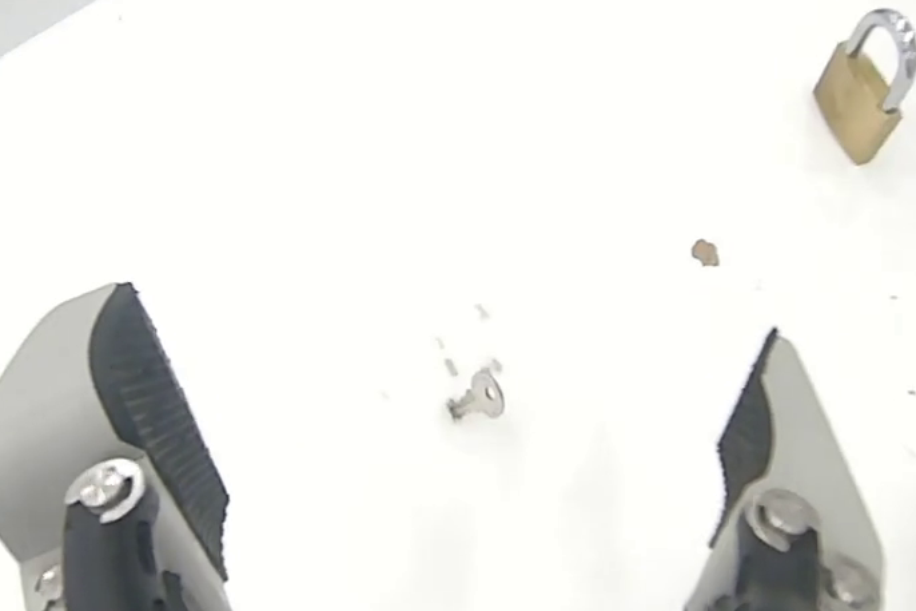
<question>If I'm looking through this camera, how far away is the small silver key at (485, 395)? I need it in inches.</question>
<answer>10.6 inches</answer>
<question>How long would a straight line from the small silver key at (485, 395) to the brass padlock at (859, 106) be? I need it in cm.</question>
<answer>20.3 centimetres</answer>
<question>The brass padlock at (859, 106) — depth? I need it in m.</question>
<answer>0.269 metres</answer>
